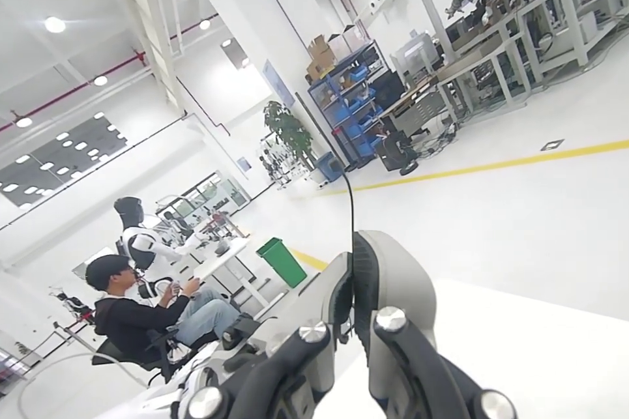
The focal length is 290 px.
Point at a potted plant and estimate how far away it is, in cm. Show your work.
Location: (287, 127)
Opposite edges: (266, 106), (312, 155)
Apparent size = sqrt((312 - 266)^2 + (155 - 106)^2) = 67 px
Physical size: about 121.0 cm
Distance from the camera = focal length * physical size / apparent size = 290 * 121.0 / 67 = 523.7 cm
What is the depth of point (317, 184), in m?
5.669
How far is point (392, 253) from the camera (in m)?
0.109
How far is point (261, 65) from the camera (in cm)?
486.6
